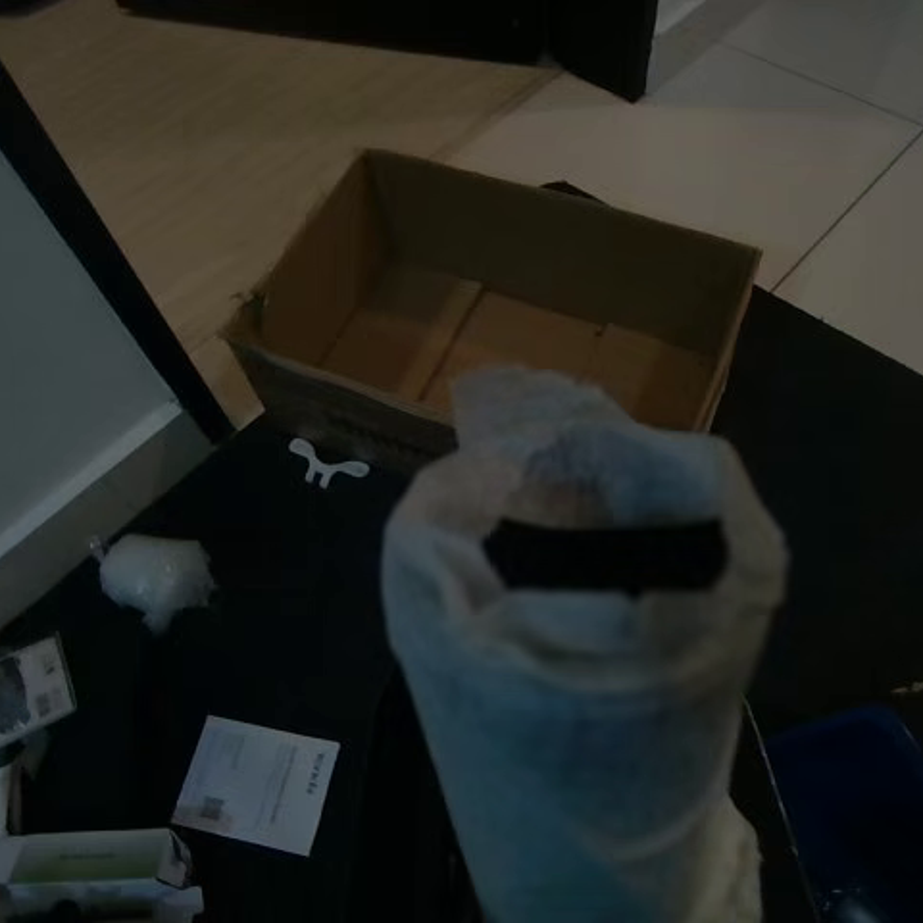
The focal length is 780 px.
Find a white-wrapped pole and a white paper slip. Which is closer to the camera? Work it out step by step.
White-wrapped pole: pixel (577, 712), depth ≈ 10.4 cm
White paper slip: pixel (256, 779), depth ≈ 67.0 cm
Comparison: 10.4 < 67.0
Answer: white-wrapped pole
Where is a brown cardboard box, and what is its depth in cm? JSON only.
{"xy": [427, 274], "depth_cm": 98.6}
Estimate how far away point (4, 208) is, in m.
0.546
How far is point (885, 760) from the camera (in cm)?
56.3
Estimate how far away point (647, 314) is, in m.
0.876
